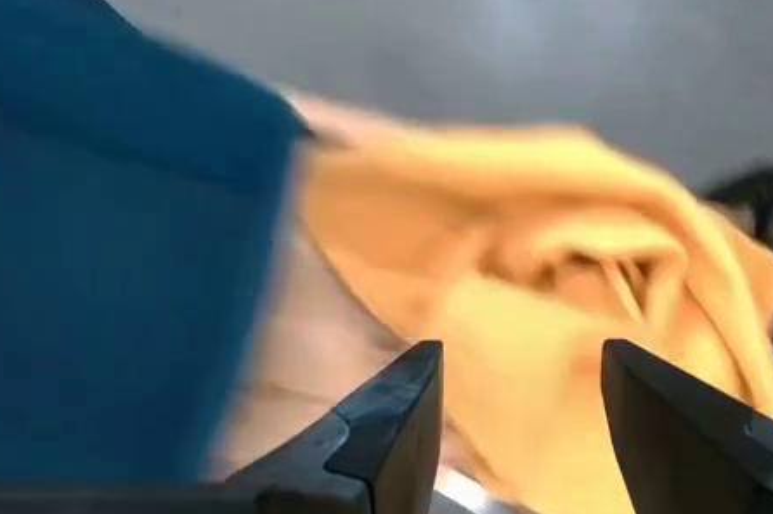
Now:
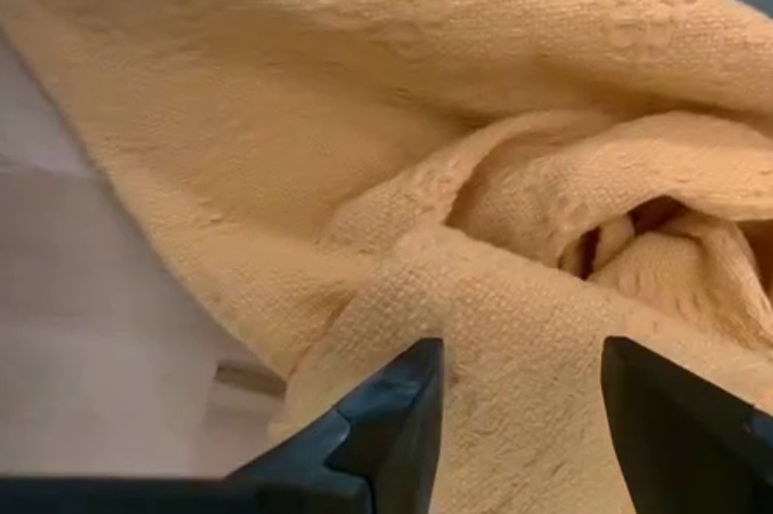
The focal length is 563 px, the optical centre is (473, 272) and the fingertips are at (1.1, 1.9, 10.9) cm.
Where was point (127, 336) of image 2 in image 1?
[332, 324]
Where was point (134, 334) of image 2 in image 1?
[335, 324]
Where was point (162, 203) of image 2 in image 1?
[348, 257]
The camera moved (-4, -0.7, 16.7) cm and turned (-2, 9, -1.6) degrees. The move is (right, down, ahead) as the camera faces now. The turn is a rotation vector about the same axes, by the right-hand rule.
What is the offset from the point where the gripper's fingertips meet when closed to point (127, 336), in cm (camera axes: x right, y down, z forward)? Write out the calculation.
In image 1: (332, 324)
Lens distortion: small
Corrected for the turn = (332, 324) rotated by (2, -9, 1.6) degrees = (233, 301)
Parallax in x = 233 - 127 = 106 px
Pixels from centre = 233 - 473 = -240 px
Depth = (focal length * move right - pixels from centre * move ahead) / parallax = (563 * (-4) - (-240) * 16.7) / 106 = (-2252 - (-4008)) / 106 = 1756 / 106 = 16.6 cm
Right of the camera = (x - centre x) * depth / focal length = (127 - 473) * 16.6 / 563 = -10.2 cm
Down from the camera = (y - centre y) * depth / focal length = (336 - 272) * 16.6 / 563 = 1.9 cm
From the fingertips = (right, down, depth) - fingertips = (-10.2, 1.9, 16.6) - (1.1, 1.9, 10.9) = (-11.3, 0.0, 5.7) cm
Between the fingers? no
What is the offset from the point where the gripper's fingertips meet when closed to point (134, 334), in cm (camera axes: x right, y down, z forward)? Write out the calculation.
In image 1: (335, 324)
Lens distortion: small
Corrected for the turn = (335, 324) rotated by (2, -9, 1.6) degrees = (236, 301)
Parallax in x = 236 - 134 = 102 px
Pixels from centre = 236 - 473 = -237 px
Depth = (focal length * move right - pixels from centre * move ahead) / parallax = (563 * (-4) - (-237) * 16.7) / 102 = (-2252 - (-3957.9)) / 102 = 1705.9 / 102 = 16.7 cm
Right of the camera = (x - centre x) * depth / focal length = (134 - 473) * 16.7 / 563 = -10.1 cm
Down from the camera = (y - centre y) * depth / focal length = (334 - 272) * 16.7 / 563 = 1.8 cm
From the fingertips = (right, down, depth) - fingertips = (-10.1, 1.8, 16.7) - (1.1, 1.9, 10.9) = (-11.2, -0.1, 5.8) cm
Between the fingers? no
